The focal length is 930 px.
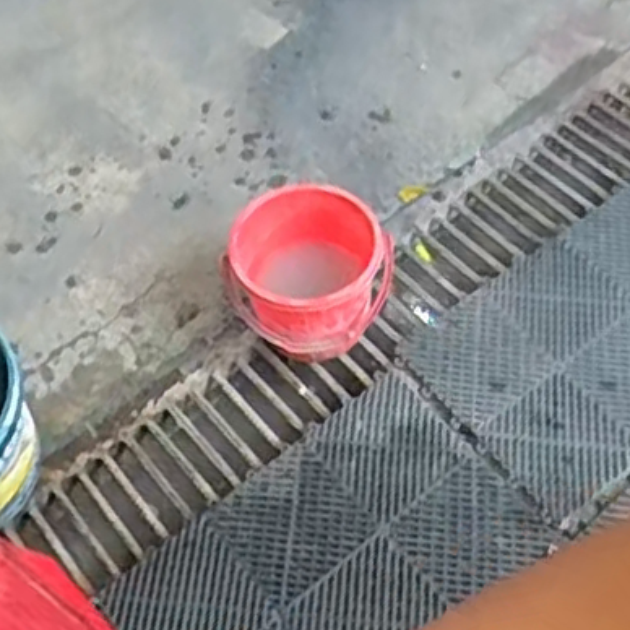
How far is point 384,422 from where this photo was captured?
5.035 ft

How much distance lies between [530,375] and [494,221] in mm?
383

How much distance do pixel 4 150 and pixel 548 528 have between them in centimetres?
133.0

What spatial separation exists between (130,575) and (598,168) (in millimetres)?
1166

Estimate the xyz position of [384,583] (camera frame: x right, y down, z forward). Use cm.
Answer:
(10.4, 40.6, 142.9)

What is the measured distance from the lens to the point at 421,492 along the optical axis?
1.48 metres

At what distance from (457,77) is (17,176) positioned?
971mm

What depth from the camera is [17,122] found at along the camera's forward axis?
2.00 meters

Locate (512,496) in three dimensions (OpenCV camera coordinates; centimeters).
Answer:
(30.9, 28.3, 147.5)

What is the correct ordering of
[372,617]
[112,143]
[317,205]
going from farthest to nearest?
[112,143] > [317,205] > [372,617]

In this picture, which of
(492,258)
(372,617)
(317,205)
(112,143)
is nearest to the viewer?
(372,617)

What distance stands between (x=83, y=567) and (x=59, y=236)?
648 mm

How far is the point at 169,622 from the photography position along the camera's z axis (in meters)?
1.38

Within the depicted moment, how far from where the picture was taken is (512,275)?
1.70 metres

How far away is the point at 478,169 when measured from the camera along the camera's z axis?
1908mm

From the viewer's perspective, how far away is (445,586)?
1.41m

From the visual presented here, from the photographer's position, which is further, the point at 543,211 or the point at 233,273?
the point at 543,211

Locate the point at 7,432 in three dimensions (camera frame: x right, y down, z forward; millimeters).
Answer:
(-426, 163, 1293)

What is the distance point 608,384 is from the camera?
156.3 centimetres

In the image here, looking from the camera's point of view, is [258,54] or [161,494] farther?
[258,54]

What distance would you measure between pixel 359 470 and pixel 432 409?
162 mm

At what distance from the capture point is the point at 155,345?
166.2cm

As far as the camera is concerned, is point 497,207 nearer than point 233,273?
No
